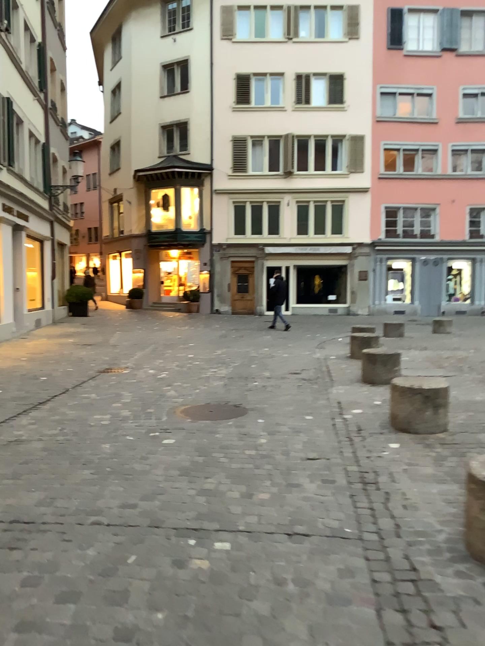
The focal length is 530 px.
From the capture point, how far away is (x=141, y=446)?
417cm

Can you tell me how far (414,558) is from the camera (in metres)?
2.53

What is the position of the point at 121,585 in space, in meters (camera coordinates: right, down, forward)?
(-0.51, 1.14, 2.26)

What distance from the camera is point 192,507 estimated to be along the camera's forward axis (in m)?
3.06

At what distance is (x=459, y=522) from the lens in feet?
9.37

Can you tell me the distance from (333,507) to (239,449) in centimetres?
119

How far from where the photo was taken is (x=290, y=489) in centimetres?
335

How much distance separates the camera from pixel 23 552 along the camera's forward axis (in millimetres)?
2533

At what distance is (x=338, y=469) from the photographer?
12.2ft

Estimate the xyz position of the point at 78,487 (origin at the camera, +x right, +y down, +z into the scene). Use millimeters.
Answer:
(-1024, 1075, 3348)

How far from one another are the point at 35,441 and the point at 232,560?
2.45 metres

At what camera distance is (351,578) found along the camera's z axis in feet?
7.75

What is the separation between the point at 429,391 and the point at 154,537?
9.67ft

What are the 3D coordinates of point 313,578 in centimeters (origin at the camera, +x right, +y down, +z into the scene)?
(32, 116, 236)

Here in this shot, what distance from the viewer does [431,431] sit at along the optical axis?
4547 mm
